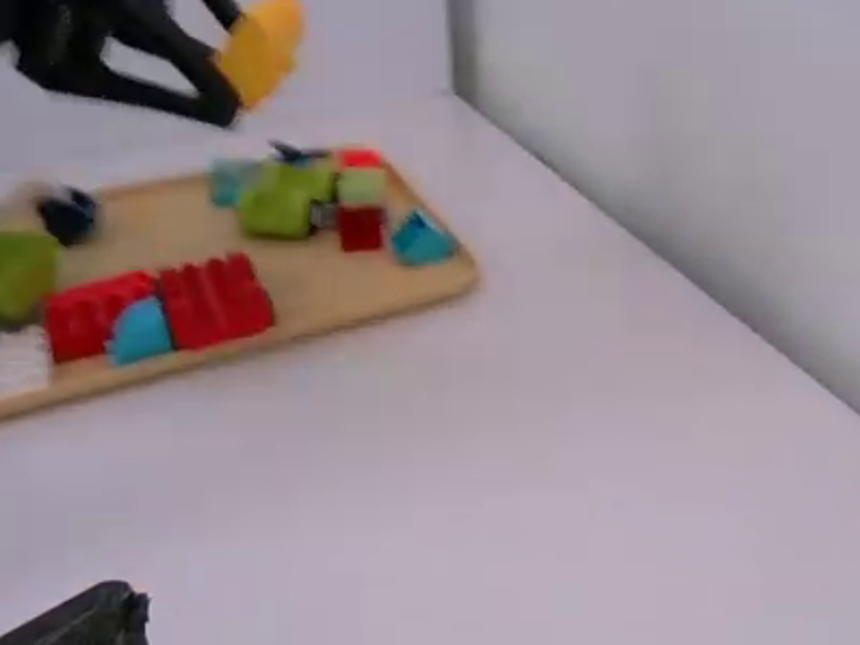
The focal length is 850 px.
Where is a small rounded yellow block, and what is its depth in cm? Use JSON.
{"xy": [256, 57], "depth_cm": 35.1}
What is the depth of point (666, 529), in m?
0.415
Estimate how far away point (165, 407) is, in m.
0.483
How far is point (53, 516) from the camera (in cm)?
41.6
